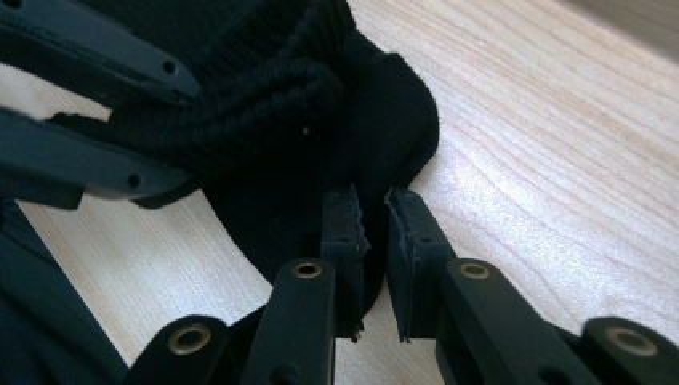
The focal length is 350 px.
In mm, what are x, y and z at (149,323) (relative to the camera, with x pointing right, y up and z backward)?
(-74, -51, -135)

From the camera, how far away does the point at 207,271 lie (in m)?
0.132

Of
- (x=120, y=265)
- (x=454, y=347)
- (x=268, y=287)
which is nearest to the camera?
(x=454, y=347)

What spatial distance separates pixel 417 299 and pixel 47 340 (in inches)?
10.48

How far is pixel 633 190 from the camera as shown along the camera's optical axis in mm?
101

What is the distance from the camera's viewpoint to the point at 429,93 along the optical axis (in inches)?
3.83

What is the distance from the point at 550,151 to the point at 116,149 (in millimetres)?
119

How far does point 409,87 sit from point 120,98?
7.4cm

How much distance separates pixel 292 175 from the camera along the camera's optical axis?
0.359 ft

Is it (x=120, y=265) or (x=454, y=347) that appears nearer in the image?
(x=454, y=347)

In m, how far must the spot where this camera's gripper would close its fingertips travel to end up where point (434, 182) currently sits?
0.025

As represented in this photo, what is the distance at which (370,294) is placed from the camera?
10.0cm

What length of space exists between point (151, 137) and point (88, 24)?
26 millimetres

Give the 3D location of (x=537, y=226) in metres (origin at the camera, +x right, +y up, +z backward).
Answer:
(0.061, -0.011, -0.106)

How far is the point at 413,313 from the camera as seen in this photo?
69 millimetres

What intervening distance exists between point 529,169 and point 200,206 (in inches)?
4.67

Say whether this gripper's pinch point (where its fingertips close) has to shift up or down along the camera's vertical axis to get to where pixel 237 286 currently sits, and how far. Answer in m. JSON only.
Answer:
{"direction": "down", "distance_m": 0.028}

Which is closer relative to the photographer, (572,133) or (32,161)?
(32,161)

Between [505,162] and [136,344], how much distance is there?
15.1 cm

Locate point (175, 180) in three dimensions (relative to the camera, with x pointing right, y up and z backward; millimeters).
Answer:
(-42, 3, -90)

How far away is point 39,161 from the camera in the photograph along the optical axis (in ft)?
0.204

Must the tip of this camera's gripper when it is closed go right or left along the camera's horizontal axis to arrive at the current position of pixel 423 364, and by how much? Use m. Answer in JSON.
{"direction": "right", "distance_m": 0.018}

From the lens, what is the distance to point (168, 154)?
8.7cm

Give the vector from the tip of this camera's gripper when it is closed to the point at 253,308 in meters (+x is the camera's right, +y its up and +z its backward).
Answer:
(-0.039, -0.035, -0.011)

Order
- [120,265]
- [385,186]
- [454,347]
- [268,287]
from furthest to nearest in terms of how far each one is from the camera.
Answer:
[120,265] > [268,287] > [385,186] > [454,347]

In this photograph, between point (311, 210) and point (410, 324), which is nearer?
point (410, 324)

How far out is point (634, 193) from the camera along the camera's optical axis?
0.101 m
